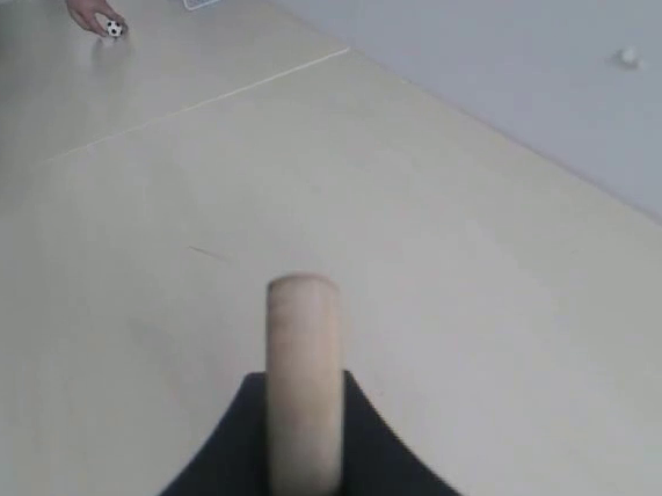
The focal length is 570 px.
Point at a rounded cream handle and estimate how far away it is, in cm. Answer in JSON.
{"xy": [304, 336], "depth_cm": 8.5}
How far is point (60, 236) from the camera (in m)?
0.681
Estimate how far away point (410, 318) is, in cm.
46.3
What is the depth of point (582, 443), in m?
0.354
